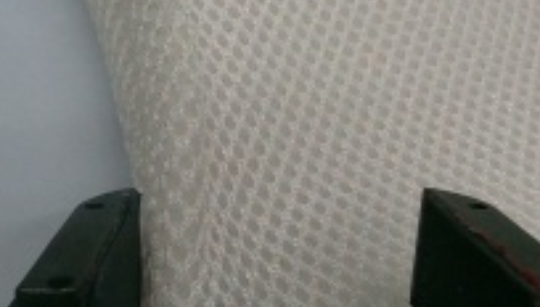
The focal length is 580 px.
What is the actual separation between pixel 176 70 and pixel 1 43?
5.5cm

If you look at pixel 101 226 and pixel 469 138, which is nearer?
pixel 101 226

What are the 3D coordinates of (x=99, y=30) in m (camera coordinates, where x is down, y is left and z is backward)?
(-0.029, 0.040, -0.135)

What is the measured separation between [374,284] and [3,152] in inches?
3.33

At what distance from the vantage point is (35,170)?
12.4cm

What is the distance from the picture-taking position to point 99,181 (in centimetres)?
12.6

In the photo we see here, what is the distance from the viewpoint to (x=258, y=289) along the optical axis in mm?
102

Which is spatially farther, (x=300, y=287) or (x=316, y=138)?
(x=316, y=138)

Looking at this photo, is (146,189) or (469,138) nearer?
(146,189)

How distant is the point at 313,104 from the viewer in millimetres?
134

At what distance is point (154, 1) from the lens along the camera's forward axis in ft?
0.394

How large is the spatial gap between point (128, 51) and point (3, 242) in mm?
47

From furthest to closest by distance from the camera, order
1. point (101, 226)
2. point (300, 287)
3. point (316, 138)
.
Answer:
point (316, 138) → point (300, 287) → point (101, 226)

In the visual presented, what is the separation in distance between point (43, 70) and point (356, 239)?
0.274 feet

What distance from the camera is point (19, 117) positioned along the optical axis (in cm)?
12.9

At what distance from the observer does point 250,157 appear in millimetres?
120

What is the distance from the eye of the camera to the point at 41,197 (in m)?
0.121

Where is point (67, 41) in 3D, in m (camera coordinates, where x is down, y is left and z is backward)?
(-0.028, 0.051, -0.142)

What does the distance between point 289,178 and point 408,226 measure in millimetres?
27

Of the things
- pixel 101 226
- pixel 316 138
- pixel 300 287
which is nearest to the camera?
pixel 101 226

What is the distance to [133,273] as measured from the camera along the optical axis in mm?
89

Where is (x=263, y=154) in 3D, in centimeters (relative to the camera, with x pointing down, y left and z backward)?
(0.0, 0.2, -12.1)
